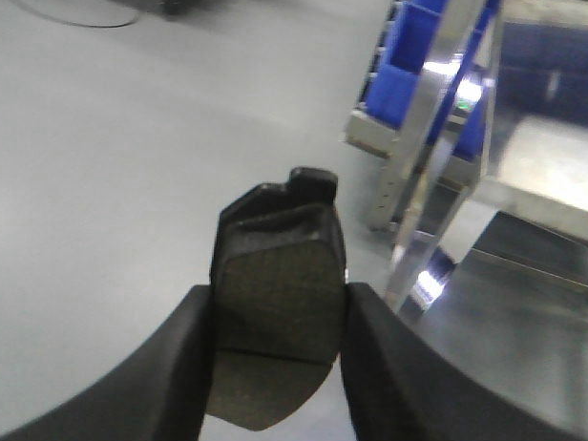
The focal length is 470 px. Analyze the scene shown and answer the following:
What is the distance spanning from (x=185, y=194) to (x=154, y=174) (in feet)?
0.425

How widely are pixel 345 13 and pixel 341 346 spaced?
87.27 inches

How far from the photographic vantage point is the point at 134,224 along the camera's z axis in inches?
52.41

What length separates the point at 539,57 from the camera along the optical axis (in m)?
0.704

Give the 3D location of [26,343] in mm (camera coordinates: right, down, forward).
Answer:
(-623, 285, 1097)

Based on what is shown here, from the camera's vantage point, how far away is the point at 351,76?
6.048 feet

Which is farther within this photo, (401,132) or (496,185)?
(401,132)

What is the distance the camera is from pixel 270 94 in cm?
173.6

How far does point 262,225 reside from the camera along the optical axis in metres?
0.119

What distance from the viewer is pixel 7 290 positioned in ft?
3.838

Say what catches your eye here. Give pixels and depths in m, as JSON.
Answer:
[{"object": "steel table", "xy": [550, 151], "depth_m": 0.535}]

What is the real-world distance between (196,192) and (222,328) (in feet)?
4.396

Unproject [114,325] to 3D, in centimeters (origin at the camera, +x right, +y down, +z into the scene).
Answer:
(-43.8, 25.4, 115.0)

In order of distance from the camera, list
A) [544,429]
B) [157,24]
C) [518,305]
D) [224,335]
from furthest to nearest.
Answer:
[157,24]
[518,305]
[224,335]
[544,429]

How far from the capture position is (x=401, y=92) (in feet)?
3.675

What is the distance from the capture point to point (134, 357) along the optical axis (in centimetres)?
9.1

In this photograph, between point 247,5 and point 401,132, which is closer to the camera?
point 401,132

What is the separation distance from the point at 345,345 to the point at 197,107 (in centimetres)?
163.6
